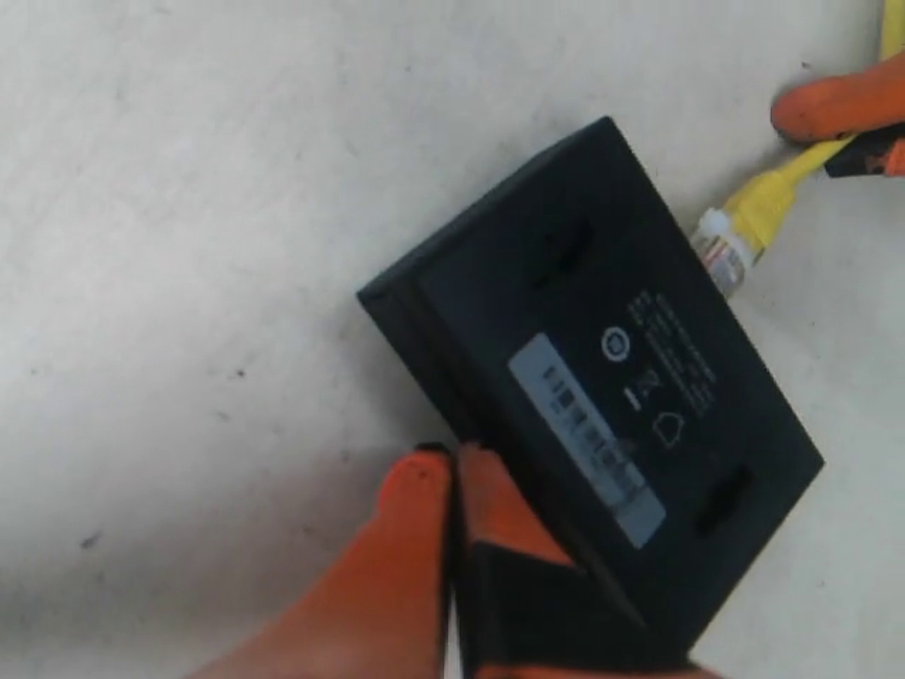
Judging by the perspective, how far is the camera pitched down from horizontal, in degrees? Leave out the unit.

64

